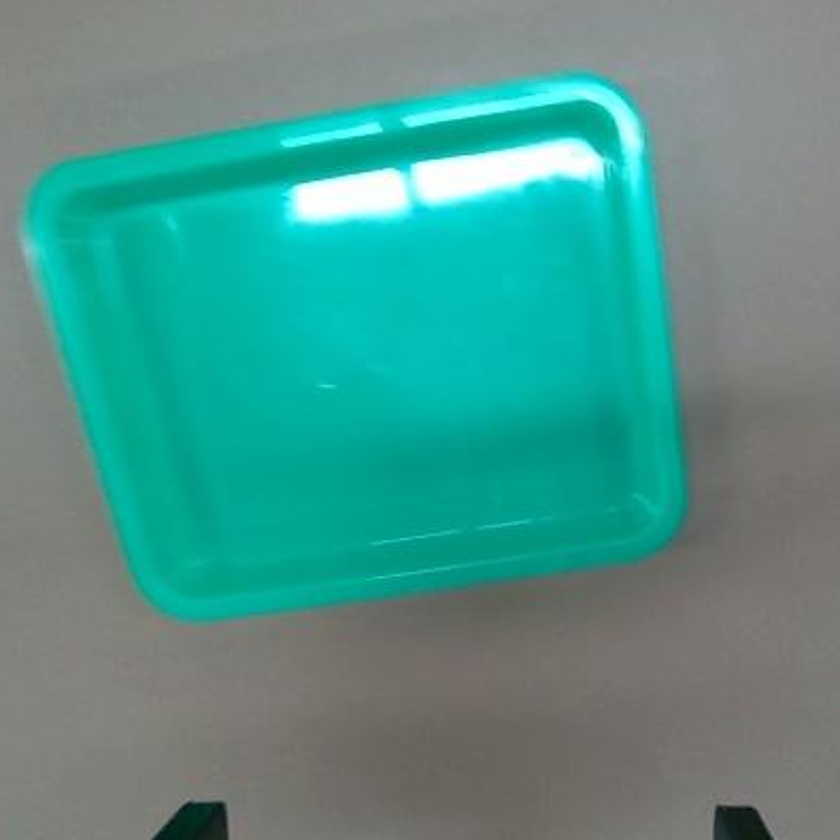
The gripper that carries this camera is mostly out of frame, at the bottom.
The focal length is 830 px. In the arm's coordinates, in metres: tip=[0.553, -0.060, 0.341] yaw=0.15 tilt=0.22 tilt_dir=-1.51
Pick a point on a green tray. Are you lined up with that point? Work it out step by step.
Green tray: at (364, 339)
Where the gripper would land: (517, 440)
Offset right in the image ~ -0.087 m
Offset up in the image ~ 0.063 m
Image right, in the arm's axes = (cos(yaw), sin(yaw)) = (cos(0.15), sin(0.15)) = (0.989, 0.149)
Image up, in the arm's axes = (-sin(yaw), cos(yaw)) = (-0.149, 0.989)
Move = offset right * image right + offset up * image up = -0.087 * (0.989, 0.149) + 0.063 * (-0.149, 0.989) = (-0.095, 0.049) m
Target = tip + move = (0.553, -0.060) + (-0.095, 0.049) = (0.458, -0.011) m
Length of the move = sqrt((-0.095)**2 + 0.049**2) = 0.107 m
Lined up (within 0.02 m)? 0.107 >= 0.02, so no
